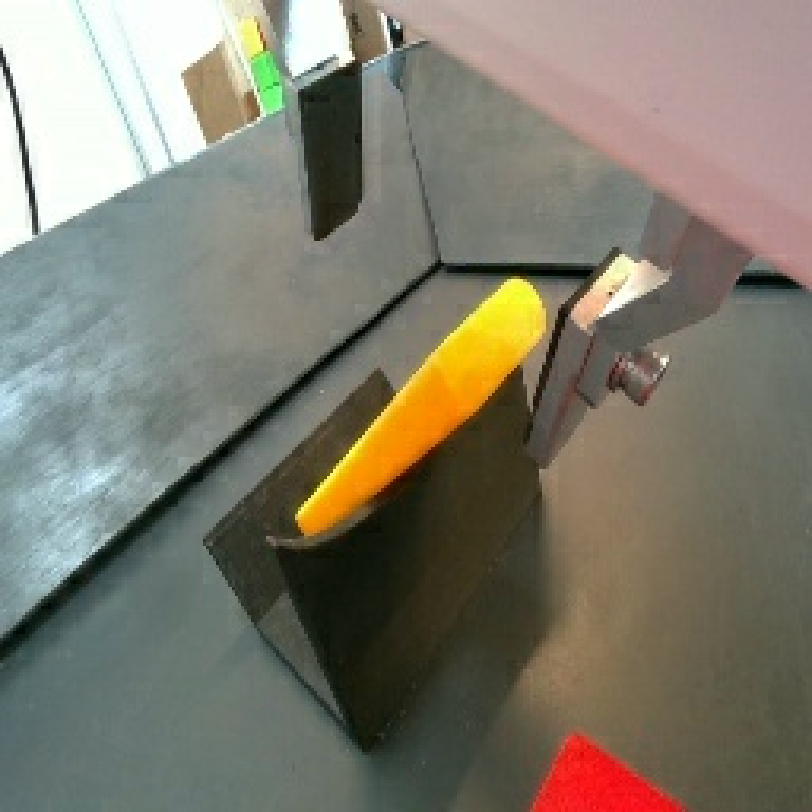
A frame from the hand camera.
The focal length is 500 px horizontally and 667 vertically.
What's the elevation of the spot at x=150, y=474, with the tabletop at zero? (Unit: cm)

~2.0 cm

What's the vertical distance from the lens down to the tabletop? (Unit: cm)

~15.6 cm

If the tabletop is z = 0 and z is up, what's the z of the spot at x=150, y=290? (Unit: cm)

~9.1 cm

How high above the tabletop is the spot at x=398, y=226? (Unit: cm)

~3.8 cm

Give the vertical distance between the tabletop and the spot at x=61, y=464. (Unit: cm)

~4.7 cm

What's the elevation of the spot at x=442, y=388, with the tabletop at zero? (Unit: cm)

~9.8 cm

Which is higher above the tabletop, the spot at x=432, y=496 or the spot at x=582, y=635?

the spot at x=432, y=496

